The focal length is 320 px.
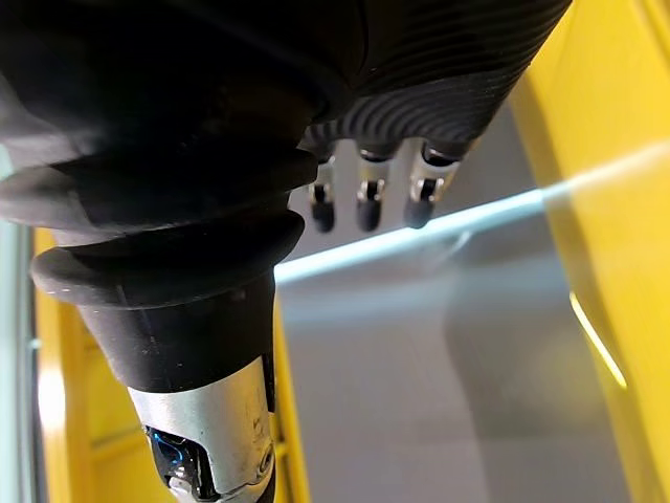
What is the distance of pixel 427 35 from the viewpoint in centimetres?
7.5

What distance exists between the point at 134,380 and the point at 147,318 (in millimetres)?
20

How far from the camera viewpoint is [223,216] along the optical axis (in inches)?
2.42

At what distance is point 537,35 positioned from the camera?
3.11 inches

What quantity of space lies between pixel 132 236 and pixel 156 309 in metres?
0.018

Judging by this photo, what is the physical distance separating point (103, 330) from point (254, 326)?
34mm

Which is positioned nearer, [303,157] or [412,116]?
[303,157]

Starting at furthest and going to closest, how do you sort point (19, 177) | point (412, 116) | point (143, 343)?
point (412, 116) > point (143, 343) > point (19, 177)

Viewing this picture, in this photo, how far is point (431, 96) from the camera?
9.9 cm

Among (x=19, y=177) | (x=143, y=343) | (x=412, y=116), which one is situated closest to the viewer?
(x=19, y=177)

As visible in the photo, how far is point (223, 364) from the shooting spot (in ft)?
0.265

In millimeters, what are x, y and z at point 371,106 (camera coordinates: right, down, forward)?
(15, -51, 103)

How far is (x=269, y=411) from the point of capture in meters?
0.102

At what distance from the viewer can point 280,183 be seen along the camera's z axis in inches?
2.64

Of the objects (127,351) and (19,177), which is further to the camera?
(127,351)

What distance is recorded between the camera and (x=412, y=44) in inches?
3.01

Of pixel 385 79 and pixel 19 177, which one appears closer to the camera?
pixel 19 177

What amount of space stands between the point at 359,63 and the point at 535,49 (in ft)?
0.167

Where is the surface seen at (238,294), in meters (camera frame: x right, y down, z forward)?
(-0.021, 0.007, 0.075)

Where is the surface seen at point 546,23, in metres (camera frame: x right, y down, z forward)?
(0.056, -0.061, 0.079)

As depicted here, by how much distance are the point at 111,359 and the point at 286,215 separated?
55 mm

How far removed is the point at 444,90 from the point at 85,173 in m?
0.096

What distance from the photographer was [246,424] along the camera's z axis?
9.3 centimetres
